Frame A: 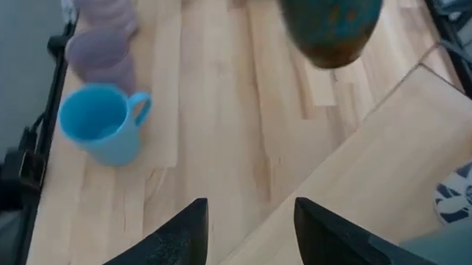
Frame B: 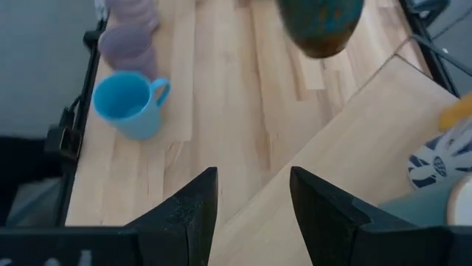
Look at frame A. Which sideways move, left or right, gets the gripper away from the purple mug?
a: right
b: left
a
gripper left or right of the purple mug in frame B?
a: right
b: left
a
